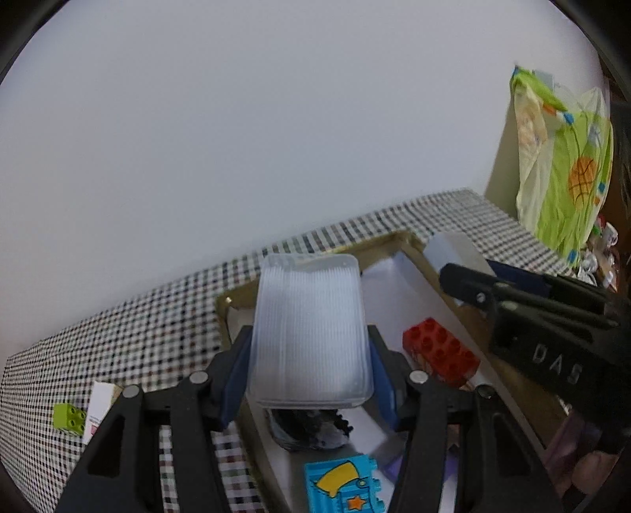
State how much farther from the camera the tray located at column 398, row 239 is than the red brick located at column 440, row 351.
11.2cm
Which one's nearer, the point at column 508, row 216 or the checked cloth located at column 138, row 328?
The checked cloth located at column 138, row 328
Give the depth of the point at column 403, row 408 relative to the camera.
6.7cm
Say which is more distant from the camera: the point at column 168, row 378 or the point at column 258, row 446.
The point at column 168, row 378
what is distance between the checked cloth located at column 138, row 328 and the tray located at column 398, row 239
36.1cm
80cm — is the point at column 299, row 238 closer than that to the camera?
Yes
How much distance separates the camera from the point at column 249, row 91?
22.0cm
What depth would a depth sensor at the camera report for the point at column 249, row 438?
16.0cm
